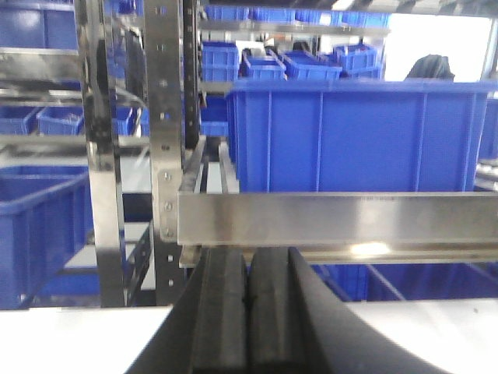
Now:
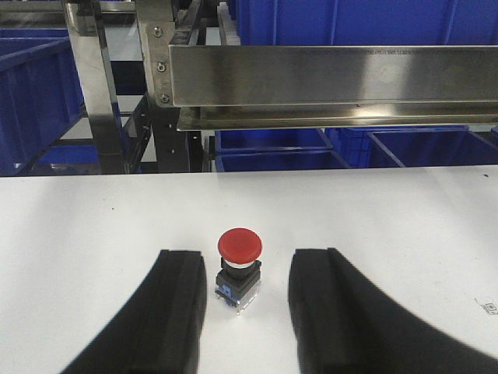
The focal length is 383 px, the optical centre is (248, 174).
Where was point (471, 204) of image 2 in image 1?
[464, 342]
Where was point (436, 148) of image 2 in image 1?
[432, 277]
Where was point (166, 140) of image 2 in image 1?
[166, 271]
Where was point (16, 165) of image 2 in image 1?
[21, 297]
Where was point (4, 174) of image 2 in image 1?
[4, 307]
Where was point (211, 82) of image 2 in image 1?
[212, 222]
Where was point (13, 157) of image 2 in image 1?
[17, 289]
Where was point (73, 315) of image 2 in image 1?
out of view
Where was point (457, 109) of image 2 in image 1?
[438, 247]
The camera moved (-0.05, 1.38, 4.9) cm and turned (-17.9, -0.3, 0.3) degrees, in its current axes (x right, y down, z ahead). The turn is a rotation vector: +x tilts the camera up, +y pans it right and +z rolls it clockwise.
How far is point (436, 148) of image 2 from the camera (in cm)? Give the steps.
Same point in image 1: (432, 277)
Lens distortion: small
Corrected for the turn = (432, 277) rotated by (17.9, 0.3, -0.3) degrees = (429, 154)
Parallax in x = 429 - 436 = -7 px, too small to triangulate
Depth by eye ~ 125.9 cm
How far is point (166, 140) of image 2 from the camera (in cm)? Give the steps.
Same point in image 1: (166, 271)
Lens distortion: small
Corrected for the turn = (166, 271) rotated by (17.9, 0.3, -0.3) degrees = (171, 150)
Parallax in y = 150 - 140 = 10 px
Pixels from centre = 150 - 174 = -24 px
Depth = (focal length * move down - pixels from centre * move ahead) / parallax = (383 * 1.38 - (-24) * 4.9) / 10 = (528.54 - (-117.6)) / 10 = 646.14 / 10 = 64.6 cm
